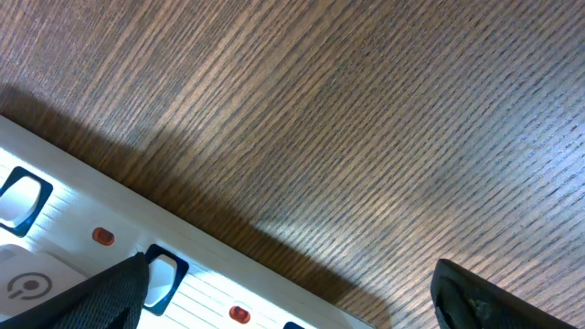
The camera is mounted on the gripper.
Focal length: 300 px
Between the surface at x=147, y=277 and the surface at x=204, y=205, the more distant from the lens is the surface at x=204, y=205.
From the viewpoint of this photo, the socket located at x=81, y=242 is 0.10 m away.
The segment joining the surface at x=147, y=277 and the socket located at x=81, y=242 has a length of 0.03 m.
From the viewpoint of this photo, the surface at x=233, y=119 is 0.11 m away.
From the surface at x=530, y=302 to the surface at x=204, y=205 it is 0.13 m.
The image puts the surface at x=221, y=40 at a depth of 0.10 m.
As the crow flies, the surface at x=233, y=119 to the surface at x=264, y=26 is 0.03 m.
